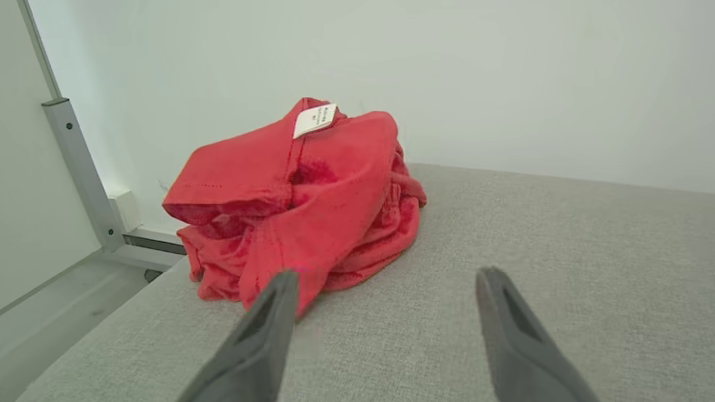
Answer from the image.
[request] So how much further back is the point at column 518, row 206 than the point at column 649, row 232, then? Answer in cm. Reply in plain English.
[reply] By about 6.3 centimetres.
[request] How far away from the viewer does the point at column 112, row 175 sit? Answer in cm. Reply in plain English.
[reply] That's 101.8 centimetres.
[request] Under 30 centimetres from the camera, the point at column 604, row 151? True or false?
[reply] false
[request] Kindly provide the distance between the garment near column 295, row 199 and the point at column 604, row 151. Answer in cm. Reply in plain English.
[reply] Around 51.0 centimetres, point to point.
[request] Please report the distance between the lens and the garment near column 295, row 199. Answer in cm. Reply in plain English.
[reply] It's 31.4 centimetres away.
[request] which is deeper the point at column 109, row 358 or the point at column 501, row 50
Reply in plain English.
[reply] The point at column 501, row 50 is further.
